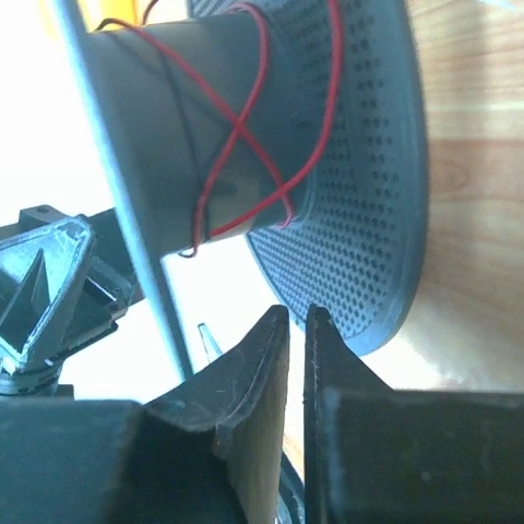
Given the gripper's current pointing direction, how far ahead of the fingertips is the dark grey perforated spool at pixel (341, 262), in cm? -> About 2.3 cm.
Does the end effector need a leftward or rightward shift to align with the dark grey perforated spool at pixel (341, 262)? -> Right for the dark grey perforated spool at pixel (341, 262).
